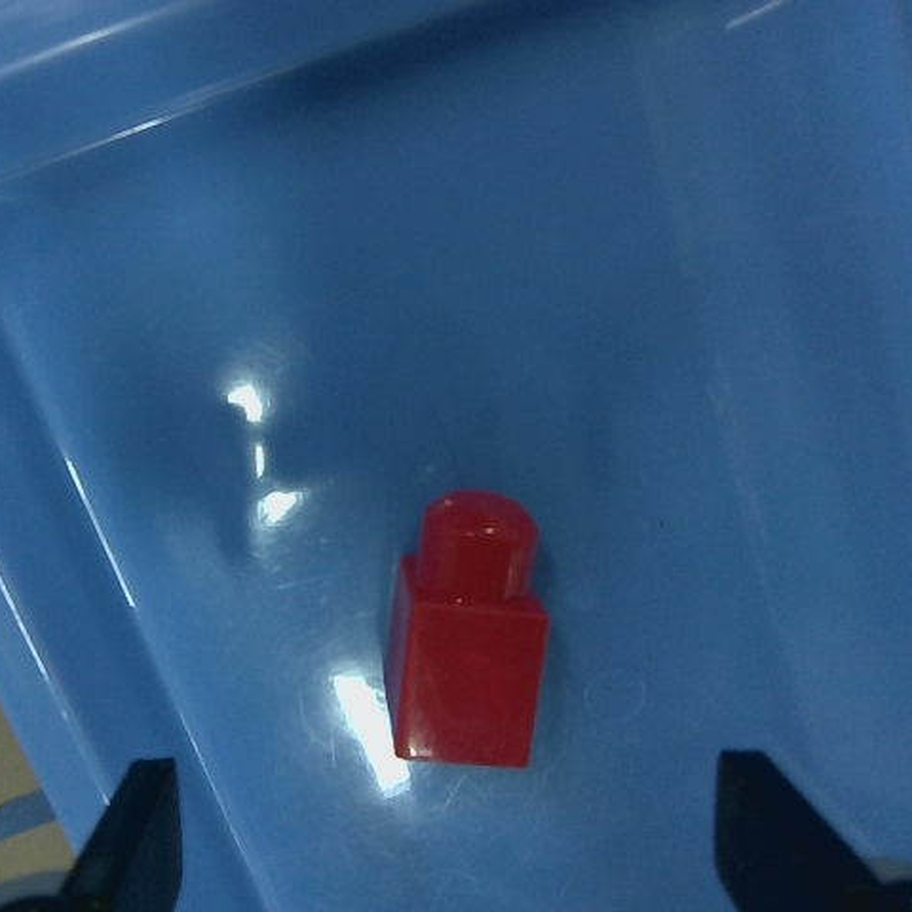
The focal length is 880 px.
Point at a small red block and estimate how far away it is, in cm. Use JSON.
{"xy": [472, 631], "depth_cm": 18.4}
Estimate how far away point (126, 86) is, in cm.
17.3
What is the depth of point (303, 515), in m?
0.201
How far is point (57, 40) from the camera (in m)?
0.157
